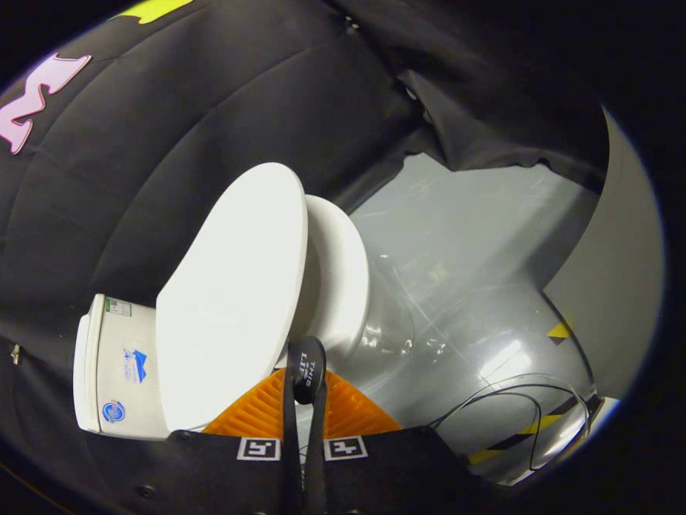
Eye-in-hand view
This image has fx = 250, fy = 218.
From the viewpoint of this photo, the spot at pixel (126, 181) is 411 millimetres away.
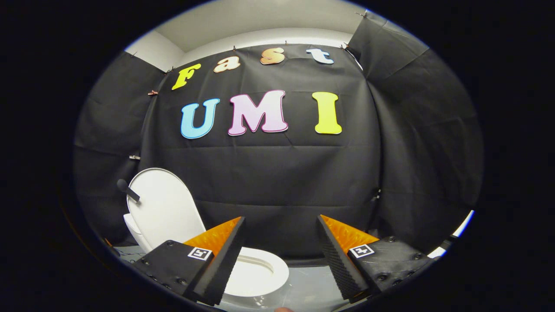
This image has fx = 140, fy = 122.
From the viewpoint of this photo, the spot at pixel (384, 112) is 669 millimetres away.
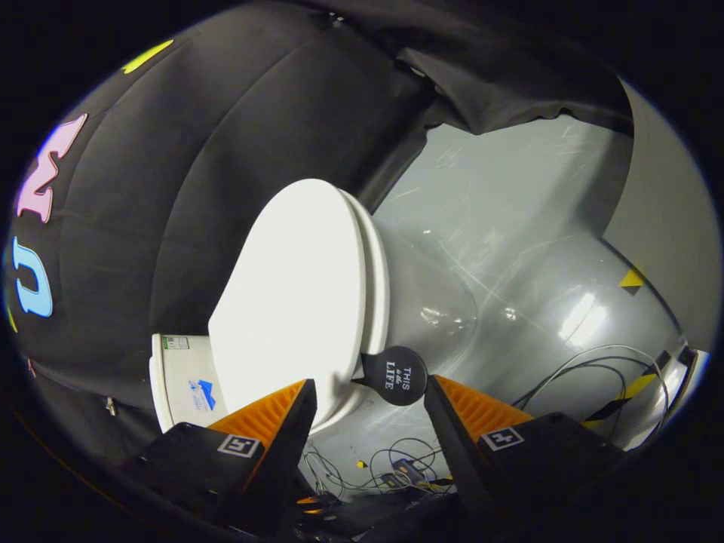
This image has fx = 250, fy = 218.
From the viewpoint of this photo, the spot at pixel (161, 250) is 491 millimetres away.
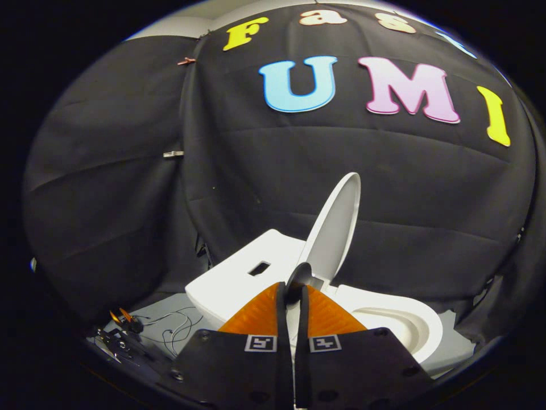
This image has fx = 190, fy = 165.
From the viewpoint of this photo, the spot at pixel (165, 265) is 930 millimetres away.
